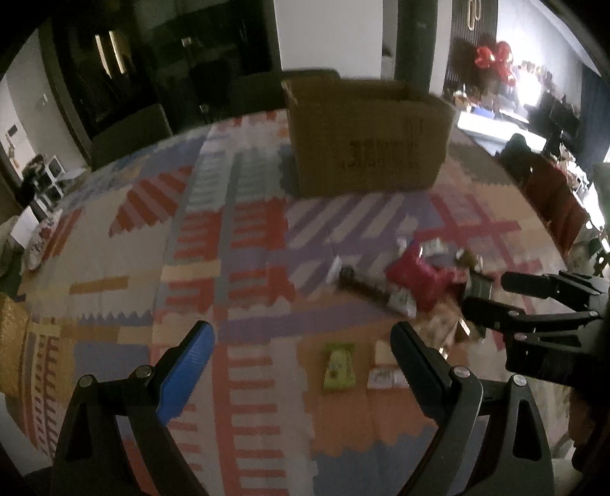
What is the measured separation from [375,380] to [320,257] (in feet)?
0.518

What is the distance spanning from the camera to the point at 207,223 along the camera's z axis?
0.336 meters

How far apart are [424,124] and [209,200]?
1.158 feet

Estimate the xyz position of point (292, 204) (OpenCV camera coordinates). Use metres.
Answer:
(-0.014, -0.082, 0.344)

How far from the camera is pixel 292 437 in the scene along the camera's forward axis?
178 millimetres

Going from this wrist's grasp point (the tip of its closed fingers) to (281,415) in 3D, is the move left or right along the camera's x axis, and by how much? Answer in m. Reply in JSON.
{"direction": "left", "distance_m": 0.020}

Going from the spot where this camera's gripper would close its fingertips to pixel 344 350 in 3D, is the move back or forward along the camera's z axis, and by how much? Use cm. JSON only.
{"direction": "forward", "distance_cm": 9.0}

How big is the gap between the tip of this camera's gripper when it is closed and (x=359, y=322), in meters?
0.129

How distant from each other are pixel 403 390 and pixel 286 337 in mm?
135

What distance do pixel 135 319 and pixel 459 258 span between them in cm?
44.7

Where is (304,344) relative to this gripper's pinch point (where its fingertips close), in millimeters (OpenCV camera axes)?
(3, 53, 101)

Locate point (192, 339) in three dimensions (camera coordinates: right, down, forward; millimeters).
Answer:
(-51, 37, 96)

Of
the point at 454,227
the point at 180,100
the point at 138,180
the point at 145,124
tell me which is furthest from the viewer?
the point at 180,100

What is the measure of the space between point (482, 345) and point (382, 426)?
15.2cm

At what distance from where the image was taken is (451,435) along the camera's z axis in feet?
0.137

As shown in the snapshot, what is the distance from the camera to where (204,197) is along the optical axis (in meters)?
0.373

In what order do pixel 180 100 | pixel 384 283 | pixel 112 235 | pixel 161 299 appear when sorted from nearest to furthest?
pixel 384 283
pixel 161 299
pixel 112 235
pixel 180 100

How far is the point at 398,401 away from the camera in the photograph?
0.619 feet

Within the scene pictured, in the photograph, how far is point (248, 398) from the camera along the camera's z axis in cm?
20.1

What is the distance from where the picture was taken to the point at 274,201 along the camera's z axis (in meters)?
0.350

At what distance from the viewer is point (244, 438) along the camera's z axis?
17.7cm

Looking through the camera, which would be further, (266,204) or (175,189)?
(175,189)

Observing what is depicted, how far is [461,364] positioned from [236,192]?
407mm

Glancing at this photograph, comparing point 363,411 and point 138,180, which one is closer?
point 363,411

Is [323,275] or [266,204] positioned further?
[266,204]

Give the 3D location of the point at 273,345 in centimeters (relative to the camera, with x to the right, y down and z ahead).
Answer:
(-3.0, 9.0, 23.2)

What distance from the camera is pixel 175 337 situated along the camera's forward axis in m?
0.239
